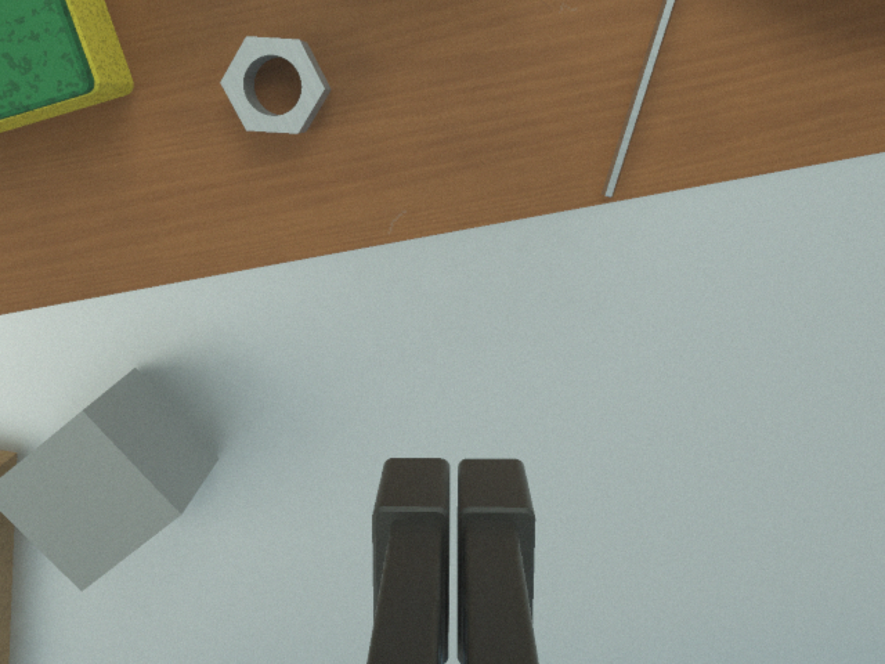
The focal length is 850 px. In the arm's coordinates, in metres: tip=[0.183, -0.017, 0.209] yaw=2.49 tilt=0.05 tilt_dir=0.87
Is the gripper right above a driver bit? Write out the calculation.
Driver bit: pixel (638, 97)
Going straight down, the gripper lands at: (455, 301)
Gap right in the image: about 0.053 m
Gap up in the image: about 0.063 m
Image right, in the arm's axes = (cos(yaw), sin(yaw)) = (cos(2.49), sin(2.49)) = (-0.795, 0.606)
Image up, in the arm's axes = (-sin(yaw), cos(yaw)) = (-0.606, -0.795)
Move = gap right * image right + gap up * image up = 0.053 * (-0.795, 0.606) + 0.063 * (-0.606, -0.795) = (-0.080, -0.018) m
Goal = tip + move = (0.183, -0.017) + (-0.080, -0.018) = (0.103, -0.035) m
Distance to move = sqrt((-0.080)^2 + (-0.018)^2) = 0.082 m
Lined up (within 0.02 m)? 0.082 >= 0.02, so no
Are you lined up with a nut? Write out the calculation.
Nut: pixel (245, 85)
Going straight down, the gripper lands at: (455, 301)
Gap right in the image: about -0.060 m
Gap up in the image: about 0.066 m
Image right, in the arm's axes = (cos(yaw), sin(yaw)) = (cos(2.49), sin(2.49)) = (-0.795, 0.606)
Image up, in the arm's axes = (-sin(yaw), cos(yaw)) = (-0.606, -0.795)
Move = gap right * image right + gap up * image up = -0.060 * (-0.795, 0.606) + 0.066 * (-0.606, -0.795) = (0.008, -0.089) m
Goal = tip + move = (0.183, -0.017) + (0.008, -0.089) = (0.191, -0.106) m
Distance to move = sqrt(0.008^2 + (-0.089)^2) = 0.089 m
Lined up (within 0.02 m)? 0.089 >= 0.02, so no
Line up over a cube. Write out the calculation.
Cube: pixel (107, 480)
Going straight down, the gripper lands at: (455, 301)
Gap right in the image: about -0.100 m
Gap up in the image: about -0.044 m
Image right, in the arm's axes = (cos(yaw), sin(yaw)) = (cos(2.49), sin(2.49)) = (-0.795, 0.606)
Image up, in the arm's axes = (-sin(yaw), cos(yaw)) = (-0.606, -0.795)
Move = gap right * image right + gap up * image up = -0.100 * (-0.795, 0.606) + (-0.044) * (-0.606, -0.795) = (0.106, -0.026) m
Goal = tip + move = (0.183, -0.017) + (0.106, -0.026) = (0.289, -0.043) m
Distance to move = sqrt(0.106^2 + (-0.026)^2) = 0.109 m
Already lined up (within 0.02 m)? 0.109 >= 0.02, so no
